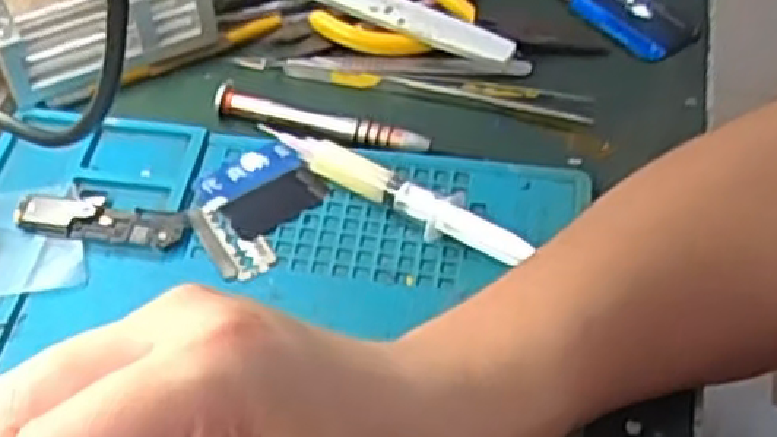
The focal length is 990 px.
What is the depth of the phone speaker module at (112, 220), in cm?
39.2
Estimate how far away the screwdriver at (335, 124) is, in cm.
42.7
